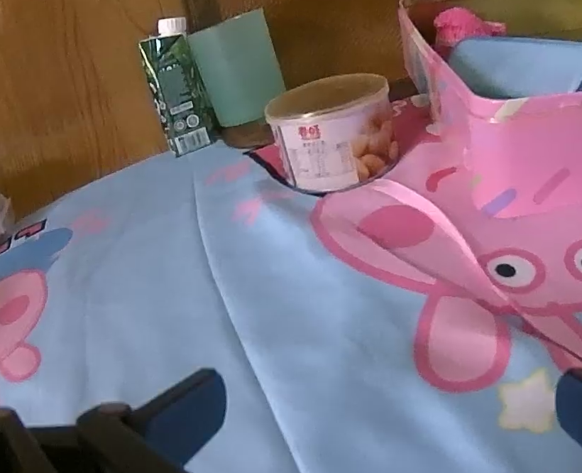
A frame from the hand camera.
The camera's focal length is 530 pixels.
For my depth test, please say which of the point at <304, 295> and the point at <370, 175> is the farther object. Reply in plain English. Between the point at <304, 295> and the point at <370, 175>, the more distant from the lens is the point at <370, 175>.
depth check: the point at <372, 34> beyond the point at <124, 293>? Write 1 for yes and 0 for no. 1
depth of the point at <76, 377>
I need it in cm. Reply in plain English. From the viewpoint of this photo, the point at <76, 377> is 26.5 cm away.
How far away from the viewer does the point at <399, 175> sit, in cm? Reply in plain English. The point at <399, 175> is at a depth of 33.8 cm.
What's the distance to the point at <578, 85> from the camera position, in cm? Reply in plain English. Measured from the camera, the point at <578, 85> is 28.2 cm away.
